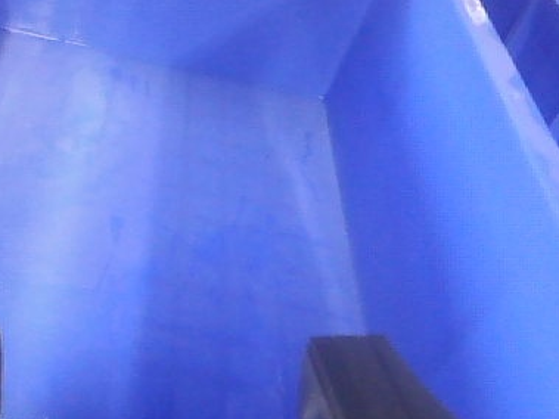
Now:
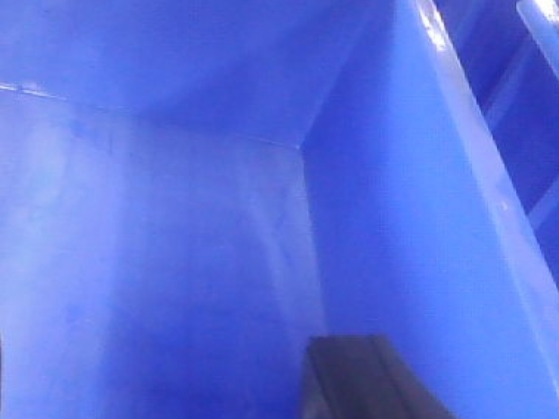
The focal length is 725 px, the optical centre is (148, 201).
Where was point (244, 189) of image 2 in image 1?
[271, 132]
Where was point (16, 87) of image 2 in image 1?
[60, 38]
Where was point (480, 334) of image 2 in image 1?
[491, 211]
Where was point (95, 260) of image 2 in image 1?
[135, 186]
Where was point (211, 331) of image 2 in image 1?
[243, 248]
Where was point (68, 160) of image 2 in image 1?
[108, 102]
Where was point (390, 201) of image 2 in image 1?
[409, 123]
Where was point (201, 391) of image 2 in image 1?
[235, 296]
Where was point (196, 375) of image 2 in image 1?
[230, 283]
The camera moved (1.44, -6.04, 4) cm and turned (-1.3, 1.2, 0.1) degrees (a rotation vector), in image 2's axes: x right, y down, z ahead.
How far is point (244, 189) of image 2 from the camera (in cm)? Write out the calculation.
Same point in image 1: (271, 132)
Lens distortion: small
With the camera's turn undone = (271, 132) rotated by (1.3, -1.2, -0.1) degrees = (256, 115)
Disparity in y = 115 - 189 = -74 px
Pixels from centre = 115 - 201 = -86 px
Depth = (focal length * move down - pixels from centre * move ahead) / disparity = (725 * (-6.04) - (-86) * 4) / (-74) = (-4379 - (-344)) / (-74) = -4035 / (-74) = 54.5 cm
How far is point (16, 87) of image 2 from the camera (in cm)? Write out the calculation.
Same point in image 1: (60, 38)
Lens distortion: small
With the camera's turn undone = (60, 38) rotated by (1.3, -1.2, -0.1) degrees = (44, 20)
Disparity in y = 20 - 87 = -67 px
Pixels from centre = 20 - 201 = -181 px
Depth = (focal length * move down - pixels from centre * move ahead) / disparity = (725 * (-6.04) - (-181) * 4) / (-67) = (-4379 - (-724)) / (-67) = -3655 / (-67) = 54.6 cm
